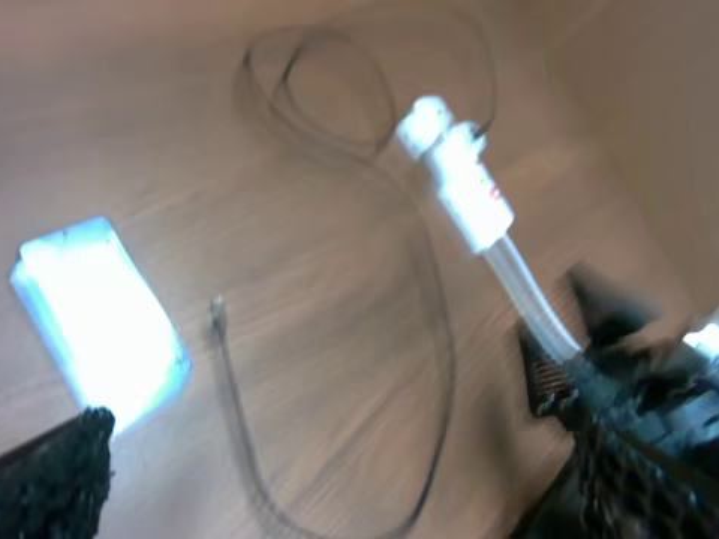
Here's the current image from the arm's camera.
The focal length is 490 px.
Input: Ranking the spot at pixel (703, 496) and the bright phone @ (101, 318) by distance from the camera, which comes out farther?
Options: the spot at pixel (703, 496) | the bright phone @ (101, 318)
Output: the bright phone @ (101, 318)
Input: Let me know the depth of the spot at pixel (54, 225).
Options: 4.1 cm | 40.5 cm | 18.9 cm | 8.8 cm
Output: 40.5 cm
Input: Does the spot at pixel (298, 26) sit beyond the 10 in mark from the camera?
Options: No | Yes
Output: Yes
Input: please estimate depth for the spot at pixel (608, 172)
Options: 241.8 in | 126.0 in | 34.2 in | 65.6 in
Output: 34.2 in
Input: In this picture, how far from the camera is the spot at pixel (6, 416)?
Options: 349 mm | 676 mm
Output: 349 mm
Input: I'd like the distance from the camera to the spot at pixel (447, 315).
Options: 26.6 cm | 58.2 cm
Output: 58.2 cm
